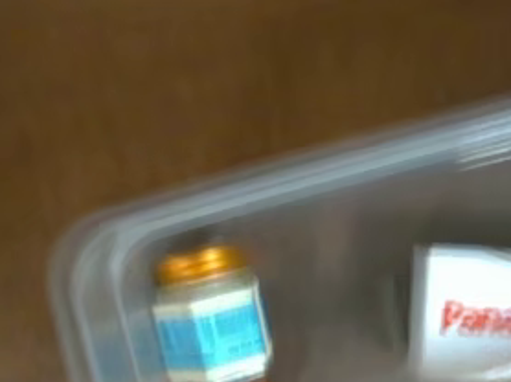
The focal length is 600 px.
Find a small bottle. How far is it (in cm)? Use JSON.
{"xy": [206, 309], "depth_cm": 21.7}
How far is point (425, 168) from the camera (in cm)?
25.7
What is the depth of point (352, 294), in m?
0.260
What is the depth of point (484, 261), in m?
0.226
